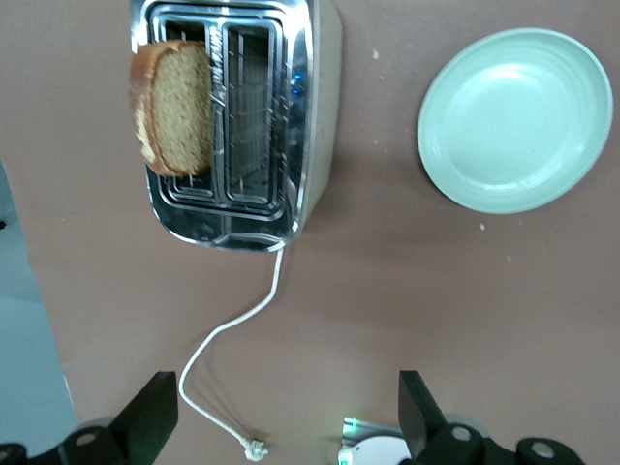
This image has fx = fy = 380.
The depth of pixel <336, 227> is 52.8 centimetres.
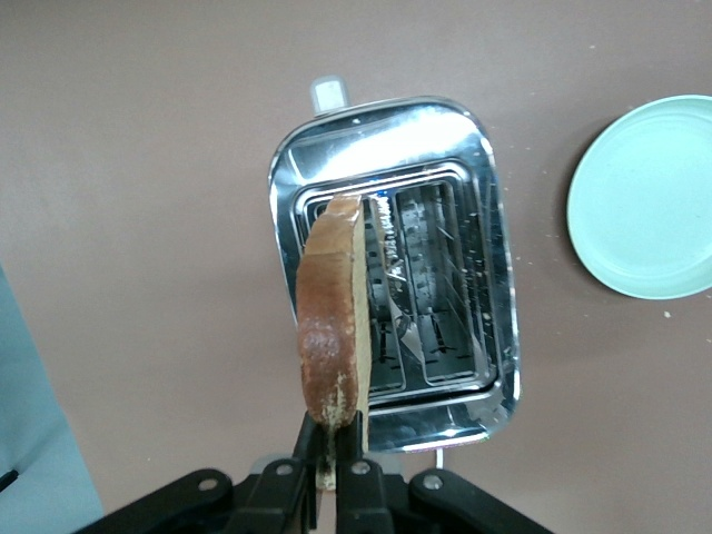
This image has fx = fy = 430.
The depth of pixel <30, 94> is 44.7 centimetres.
